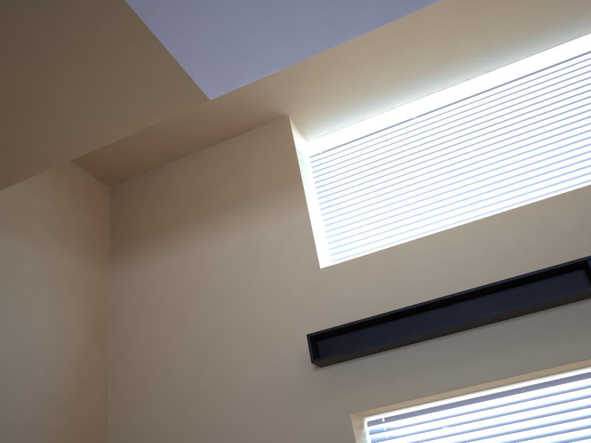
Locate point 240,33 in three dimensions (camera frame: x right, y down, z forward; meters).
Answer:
(-0.28, -1.02, 2.58)

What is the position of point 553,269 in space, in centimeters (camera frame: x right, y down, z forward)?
(167, 22, 331)

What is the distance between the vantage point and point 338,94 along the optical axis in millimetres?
4750

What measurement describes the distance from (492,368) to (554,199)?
1.30 m

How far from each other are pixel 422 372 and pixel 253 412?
1318mm

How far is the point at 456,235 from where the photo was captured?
384 cm

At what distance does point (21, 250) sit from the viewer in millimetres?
4045

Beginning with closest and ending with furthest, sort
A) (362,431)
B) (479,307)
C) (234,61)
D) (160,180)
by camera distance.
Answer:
(234,61) → (479,307) → (362,431) → (160,180)

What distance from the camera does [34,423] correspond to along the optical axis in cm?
366

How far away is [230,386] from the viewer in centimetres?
406

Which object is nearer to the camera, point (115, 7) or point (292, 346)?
point (115, 7)

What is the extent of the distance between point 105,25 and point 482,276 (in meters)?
2.86

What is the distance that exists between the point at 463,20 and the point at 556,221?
1.83m

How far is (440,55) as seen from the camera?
4513 millimetres

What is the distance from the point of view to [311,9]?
2.53 metres

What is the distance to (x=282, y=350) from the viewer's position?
4006 mm

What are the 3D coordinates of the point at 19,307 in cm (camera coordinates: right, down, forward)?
(-208, 55, 385)

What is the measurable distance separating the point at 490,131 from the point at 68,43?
11.2 ft

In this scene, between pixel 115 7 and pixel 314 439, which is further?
pixel 314 439

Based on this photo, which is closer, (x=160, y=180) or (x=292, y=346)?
(x=292, y=346)

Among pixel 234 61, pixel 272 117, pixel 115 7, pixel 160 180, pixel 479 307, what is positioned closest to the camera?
pixel 115 7

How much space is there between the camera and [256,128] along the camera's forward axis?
4.98m

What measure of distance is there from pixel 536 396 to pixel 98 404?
11.2 feet
